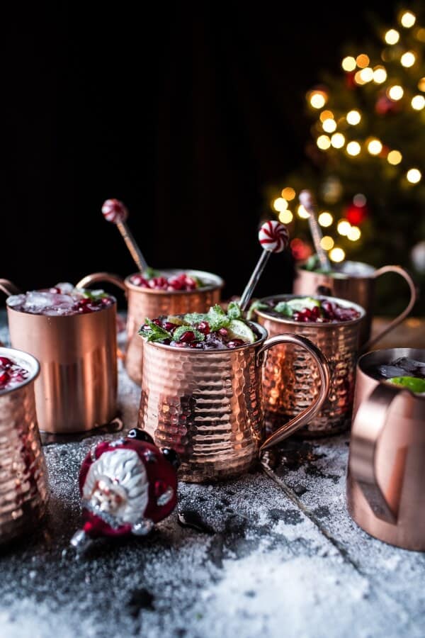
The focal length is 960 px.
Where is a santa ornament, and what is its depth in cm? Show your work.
Pixel: (126, 488)
Edges: (76, 547), (159, 448)
Size in the image = √((159 − 76)² + (547 − 448)²) = 129 px
Physical size ≈ 7.8 cm
Distance from the camera = focal length × physical size ÷ size in the image = 960 × 7.8 ÷ 129 = 58.0 cm
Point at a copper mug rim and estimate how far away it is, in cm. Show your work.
Pixel: (312, 322)
Edges: (255, 308), (365, 314)
Size in the image = √((365 − 255)² + (314 − 308)²) = 110 px
Physical size ≈ 8.5 cm
Distance from the camera = focal length × physical size ÷ size in the image = 960 × 8.5 ÷ 110 = 74.2 cm
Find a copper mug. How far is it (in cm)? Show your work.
Pixel: (216, 405)
Edges: (138, 422), (328, 379)
Size in the image = √((328 − 138)² + (422 − 379)²) = 195 px
Physical size ≈ 13.1 cm
Distance from the camera = focal length × physical size ÷ size in the image = 960 × 13.1 ÷ 195 = 64.5 cm
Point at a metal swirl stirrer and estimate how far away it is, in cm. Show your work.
Pixel: (270, 245)
Edges: (241, 308), (279, 222)
Size in the image = √((279 − 241)² + (308 − 222)²) = 94 px
Physical size ≈ 7.0 cm
Distance from the camera = focal length × physical size ÷ size in the image = 960 × 7.0 ÷ 94 = 71.5 cm
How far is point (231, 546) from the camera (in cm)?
59.5
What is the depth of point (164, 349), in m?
0.644
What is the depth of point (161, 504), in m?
0.590
